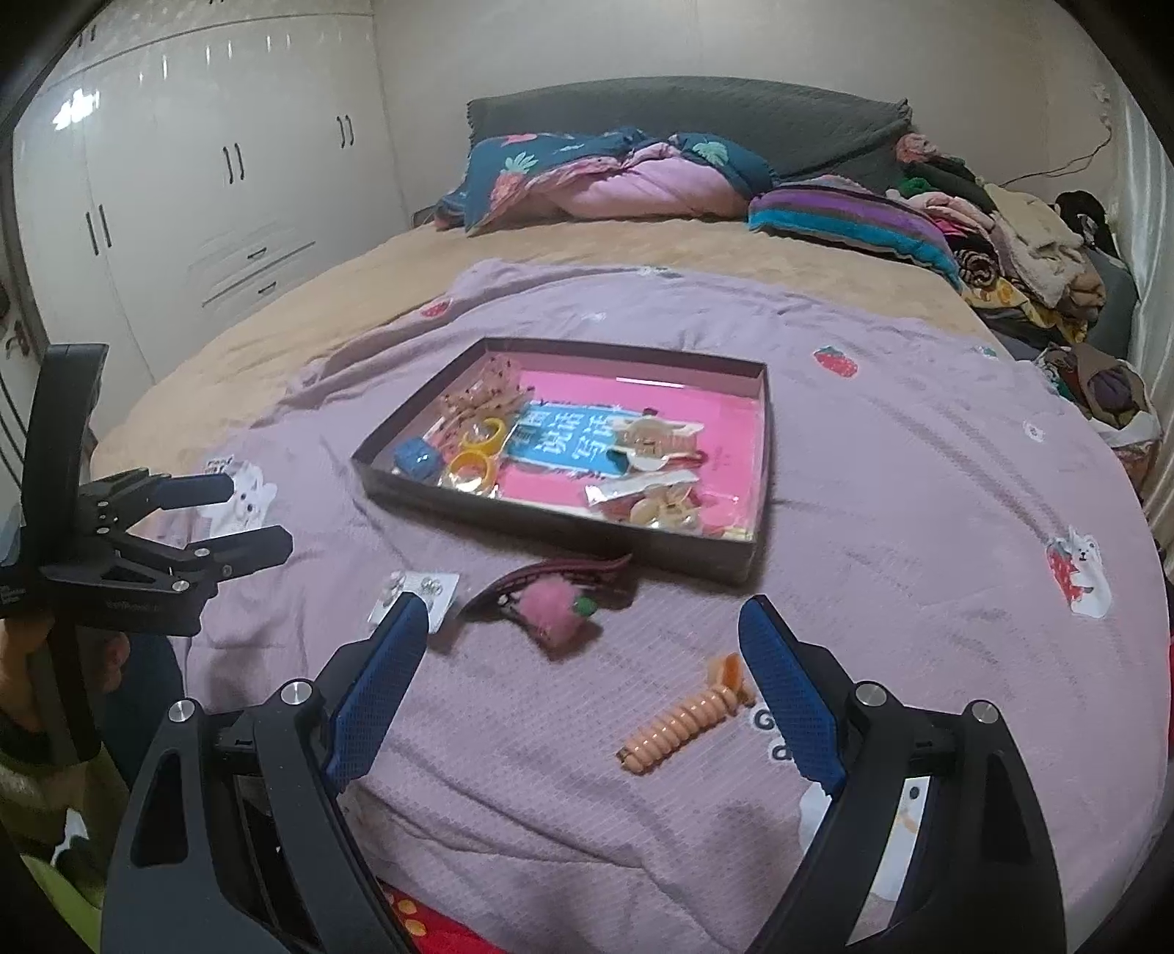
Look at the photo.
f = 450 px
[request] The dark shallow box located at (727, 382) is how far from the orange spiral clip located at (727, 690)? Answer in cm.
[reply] Around 30 centimeters.
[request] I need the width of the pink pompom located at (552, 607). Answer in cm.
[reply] Around 4 centimeters.
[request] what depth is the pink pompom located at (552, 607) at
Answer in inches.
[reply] Around 9 inches.
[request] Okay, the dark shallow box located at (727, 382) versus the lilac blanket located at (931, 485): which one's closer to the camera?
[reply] The lilac blanket.
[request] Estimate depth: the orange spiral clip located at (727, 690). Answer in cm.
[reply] Around 20 centimeters.
